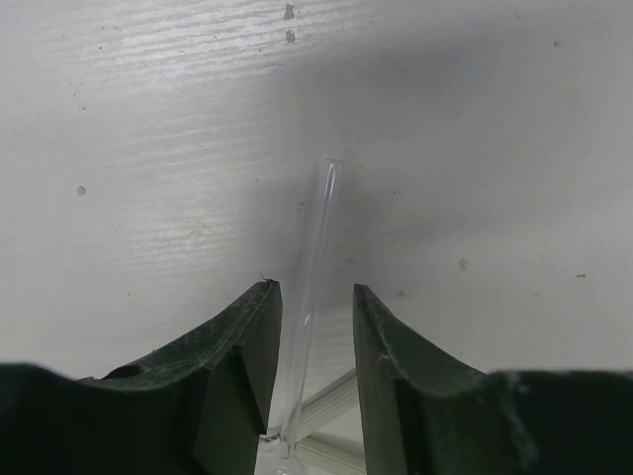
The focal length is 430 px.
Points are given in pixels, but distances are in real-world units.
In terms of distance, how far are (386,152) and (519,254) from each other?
7.3cm

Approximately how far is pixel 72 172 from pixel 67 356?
82 mm

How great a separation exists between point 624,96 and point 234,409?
173mm

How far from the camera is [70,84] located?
149 millimetres

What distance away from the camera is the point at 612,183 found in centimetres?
16.8

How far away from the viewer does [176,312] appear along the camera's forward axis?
0.180m

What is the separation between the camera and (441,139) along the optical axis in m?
0.159

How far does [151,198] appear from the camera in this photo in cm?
16.3

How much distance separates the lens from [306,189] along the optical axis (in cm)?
16.4

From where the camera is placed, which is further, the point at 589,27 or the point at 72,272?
the point at 72,272

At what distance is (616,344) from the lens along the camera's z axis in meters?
0.194

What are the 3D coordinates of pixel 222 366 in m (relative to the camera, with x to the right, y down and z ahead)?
(-0.017, 0.024, 0.079)

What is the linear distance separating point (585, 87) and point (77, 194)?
0.192 metres

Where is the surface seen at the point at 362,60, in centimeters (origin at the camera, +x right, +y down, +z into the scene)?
(1.6, -6.2, 14.9)

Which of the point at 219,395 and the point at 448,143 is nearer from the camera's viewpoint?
the point at 219,395

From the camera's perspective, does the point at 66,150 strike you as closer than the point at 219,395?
No

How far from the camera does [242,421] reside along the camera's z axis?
9.3 cm
